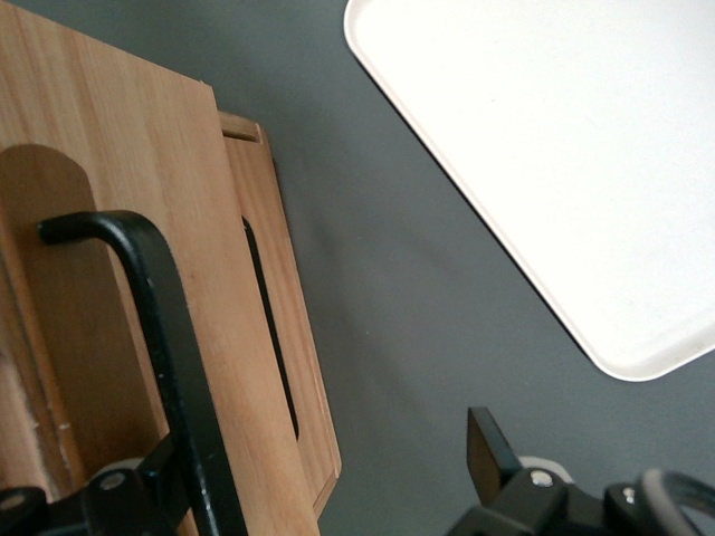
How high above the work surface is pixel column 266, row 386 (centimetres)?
~18.2 cm
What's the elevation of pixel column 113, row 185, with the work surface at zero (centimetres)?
~23.3 cm
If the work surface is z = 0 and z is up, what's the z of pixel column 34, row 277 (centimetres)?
~27.3 cm
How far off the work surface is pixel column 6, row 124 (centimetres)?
~26.3 cm
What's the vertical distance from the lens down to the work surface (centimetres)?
~36.5 cm
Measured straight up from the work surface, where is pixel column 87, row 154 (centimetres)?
~23.9 cm
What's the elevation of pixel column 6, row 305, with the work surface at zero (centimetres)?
~28.3 cm
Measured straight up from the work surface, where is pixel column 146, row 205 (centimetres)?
~22.0 cm
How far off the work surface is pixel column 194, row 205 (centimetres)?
~19.1 cm
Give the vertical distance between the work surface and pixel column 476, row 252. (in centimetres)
~0.0 cm
